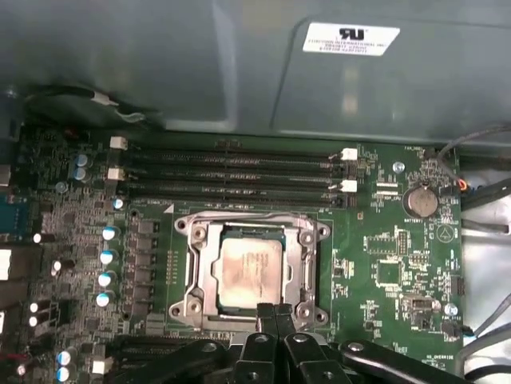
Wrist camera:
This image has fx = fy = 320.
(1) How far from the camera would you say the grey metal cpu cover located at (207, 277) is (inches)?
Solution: around 7.9 inches
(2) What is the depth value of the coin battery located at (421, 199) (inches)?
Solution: around 8.3 inches
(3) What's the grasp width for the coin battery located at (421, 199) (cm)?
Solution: around 2.3 centimeters
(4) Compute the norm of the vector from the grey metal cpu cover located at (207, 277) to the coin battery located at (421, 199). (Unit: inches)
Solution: around 5.9 inches
